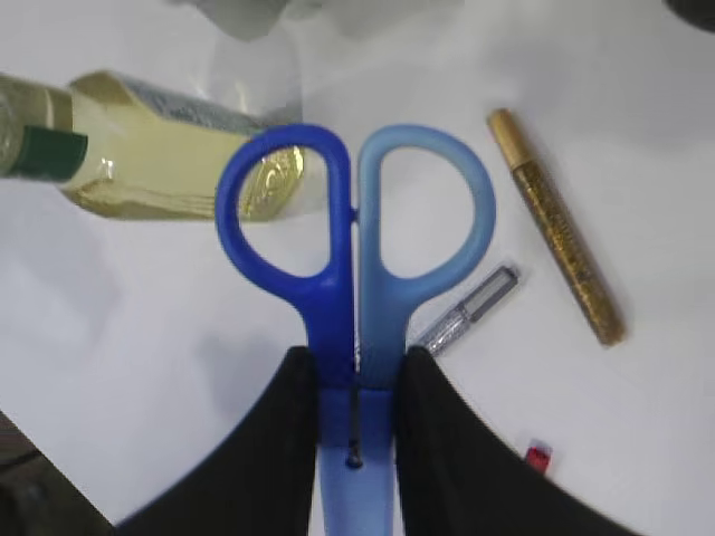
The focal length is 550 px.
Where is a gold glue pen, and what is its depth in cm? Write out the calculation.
Pixel: (544, 203)
Endpoints: (497, 111), (616, 342)
Apparent size = √((616 - 497)² + (342 - 111)²) = 260 px
True size ≈ 13.0 cm
Distance from the camera = focal length × true size / apparent size = 550 × 13.0 / 260 = 27.5 cm
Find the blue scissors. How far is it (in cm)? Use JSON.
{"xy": [355, 390], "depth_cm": 11.1}
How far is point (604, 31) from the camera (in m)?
0.272
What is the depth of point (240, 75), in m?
0.378
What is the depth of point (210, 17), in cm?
31.2
